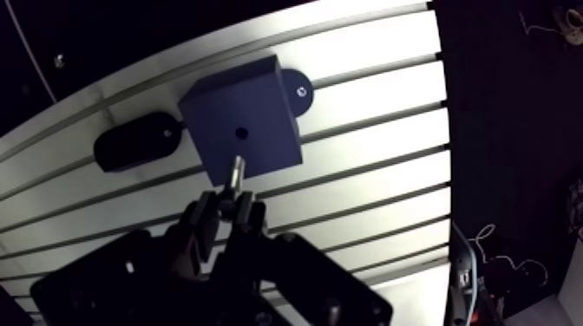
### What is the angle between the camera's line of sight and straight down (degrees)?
29°.

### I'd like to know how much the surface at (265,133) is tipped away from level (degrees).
0°.

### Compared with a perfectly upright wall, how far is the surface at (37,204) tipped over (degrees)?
90°.

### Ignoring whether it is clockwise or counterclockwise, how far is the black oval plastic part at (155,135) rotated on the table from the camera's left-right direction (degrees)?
15°.

